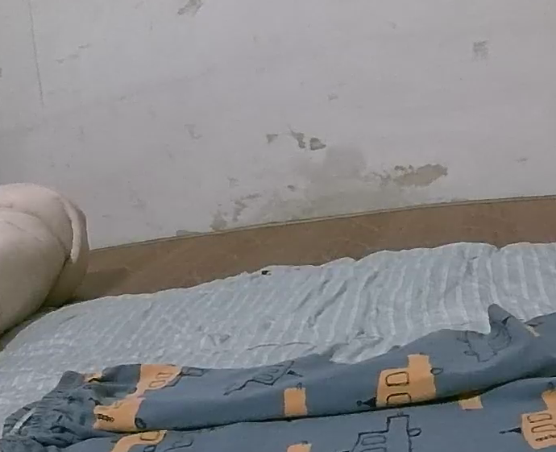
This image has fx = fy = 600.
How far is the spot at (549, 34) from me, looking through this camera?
1.42 m
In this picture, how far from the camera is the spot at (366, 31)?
1.58 m
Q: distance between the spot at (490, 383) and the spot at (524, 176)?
1.25 m
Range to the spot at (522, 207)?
1.37 m
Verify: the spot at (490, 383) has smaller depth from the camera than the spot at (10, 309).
yep
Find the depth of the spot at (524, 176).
1.52 m
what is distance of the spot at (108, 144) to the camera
1.88 m
